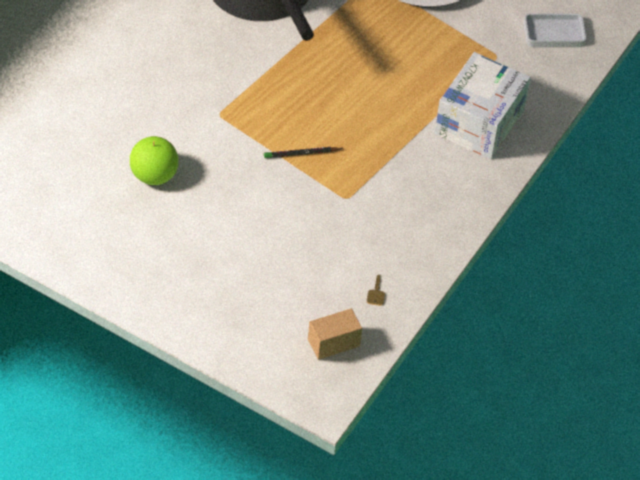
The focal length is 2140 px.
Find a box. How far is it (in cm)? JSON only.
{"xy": [334, 333], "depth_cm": 332.0}
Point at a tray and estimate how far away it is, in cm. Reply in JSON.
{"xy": [554, 30], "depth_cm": 381.0}
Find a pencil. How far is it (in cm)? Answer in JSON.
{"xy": [300, 152], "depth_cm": 359.4}
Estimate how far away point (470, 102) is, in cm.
358.1
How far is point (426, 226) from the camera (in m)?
3.525
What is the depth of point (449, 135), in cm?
363.0
